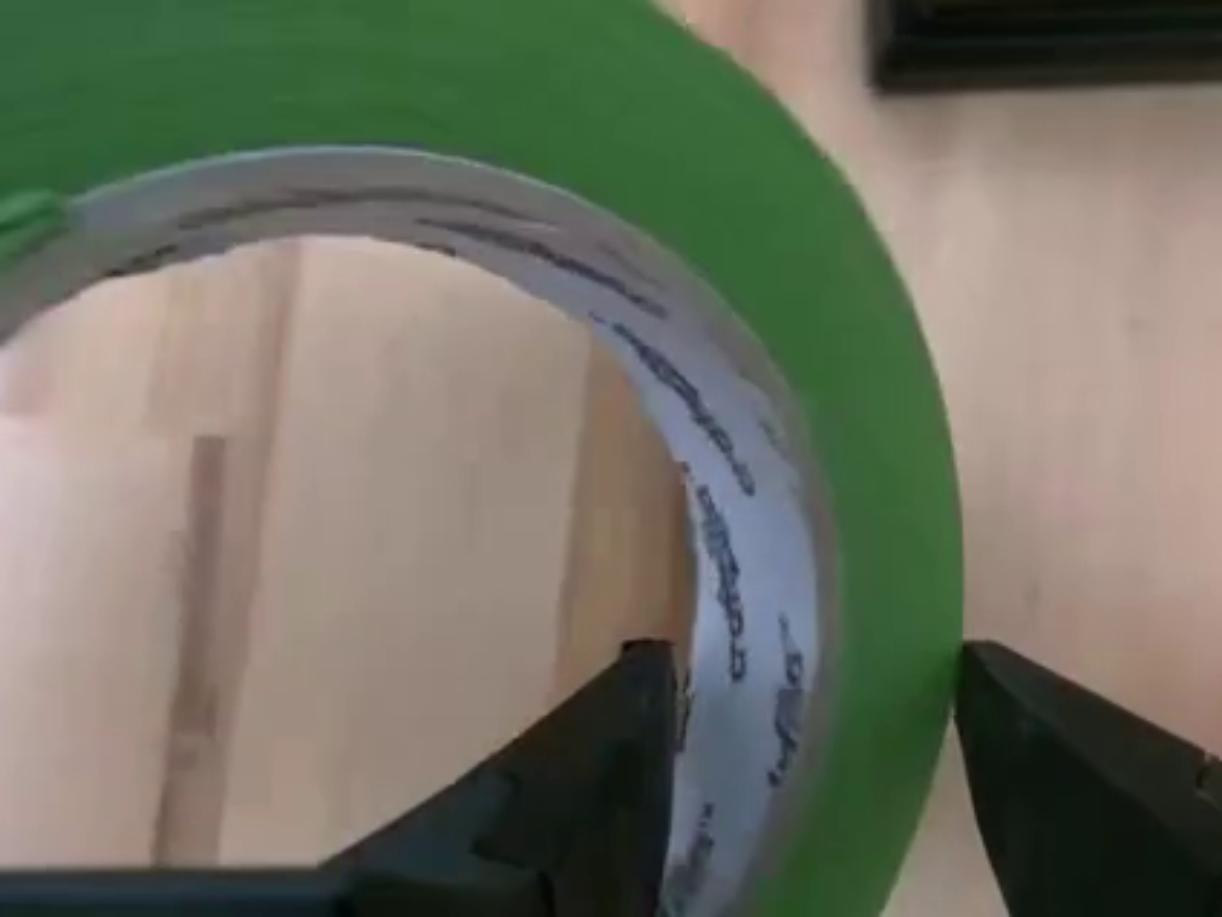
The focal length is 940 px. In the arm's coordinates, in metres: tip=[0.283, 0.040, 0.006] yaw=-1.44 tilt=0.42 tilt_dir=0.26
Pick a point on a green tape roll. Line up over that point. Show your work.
Green tape roll: at (61, 142)
Spot straight below the gripper: (825, 691)
Error right in the picture ≈ -0.051 m
Error up in the picture ≈ 0.041 m
Picture right, in the arm's axes = (cos(yaw), sin(yaw)) = (cos(-1.44), sin(-1.44)) = (0.130, -0.991)
Picture up, in the arm's axes = (-sin(yaw), cos(yaw)) = (0.991, 0.130)
Move = error right · picture right + error up · picture up = -0.051 · (0.130, -0.991) + 0.041 · (0.991, 0.130) = (0.034, 0.056) m
New position = tip + move = (0.283, 0.040) + (0.034, 0.056) = (0.317, 0.096) m
Length of the move = √(0.034² + 0.056²) = 0.066 m
Lined up to begin with (within 0.02 m)? 0.066 ≥ 0.02, so no
